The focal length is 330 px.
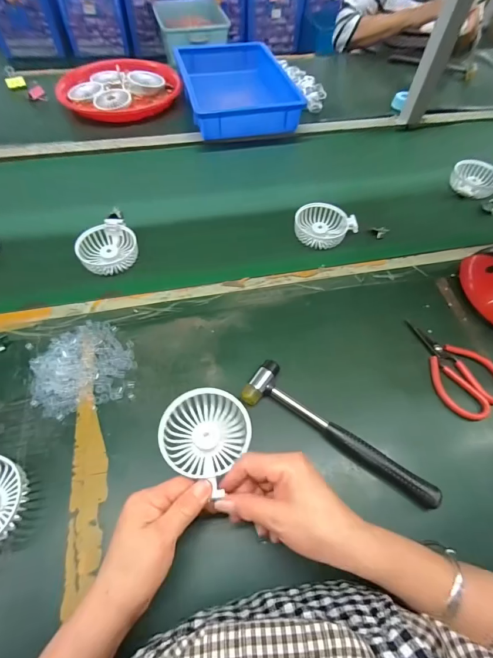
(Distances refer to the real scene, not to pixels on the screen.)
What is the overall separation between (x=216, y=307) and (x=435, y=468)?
0.351 metres

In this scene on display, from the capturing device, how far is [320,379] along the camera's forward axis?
1.529ft

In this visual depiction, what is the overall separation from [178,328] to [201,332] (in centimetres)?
3.2

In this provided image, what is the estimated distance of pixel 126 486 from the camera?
0.367 m

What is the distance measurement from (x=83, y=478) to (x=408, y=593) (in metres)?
0.326

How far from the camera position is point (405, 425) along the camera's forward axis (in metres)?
0.440

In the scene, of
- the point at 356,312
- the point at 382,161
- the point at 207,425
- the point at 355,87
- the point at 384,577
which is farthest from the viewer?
the point at 355,87

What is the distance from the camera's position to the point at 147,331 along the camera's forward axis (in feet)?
1.507

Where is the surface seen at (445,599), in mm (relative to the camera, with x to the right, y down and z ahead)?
(151, 205, 251)

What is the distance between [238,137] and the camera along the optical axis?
738 mm

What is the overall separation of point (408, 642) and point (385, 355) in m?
0.315

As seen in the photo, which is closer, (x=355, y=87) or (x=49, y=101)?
(x=49, y=101)

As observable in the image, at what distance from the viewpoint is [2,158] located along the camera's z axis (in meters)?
0.707

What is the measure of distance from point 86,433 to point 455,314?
0.532 m

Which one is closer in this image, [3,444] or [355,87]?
[3,444]

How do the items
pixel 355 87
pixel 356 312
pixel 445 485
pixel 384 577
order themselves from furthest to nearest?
1. pixel 355 87
2. pixel 356 312
3. pixel 445 485
4. pixel 384 577

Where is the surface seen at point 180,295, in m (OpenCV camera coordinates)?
(-0.099, -0.050, 0.497)

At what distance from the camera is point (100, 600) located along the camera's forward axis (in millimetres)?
240

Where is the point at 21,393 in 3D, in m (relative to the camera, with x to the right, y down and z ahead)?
(-0.280, 0.080, 0.412)

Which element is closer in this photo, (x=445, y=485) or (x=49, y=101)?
(x=445, y=485)

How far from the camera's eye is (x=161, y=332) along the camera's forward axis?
45.6 centimetres

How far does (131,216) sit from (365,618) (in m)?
0.830

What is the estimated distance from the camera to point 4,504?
34.8 centimetres
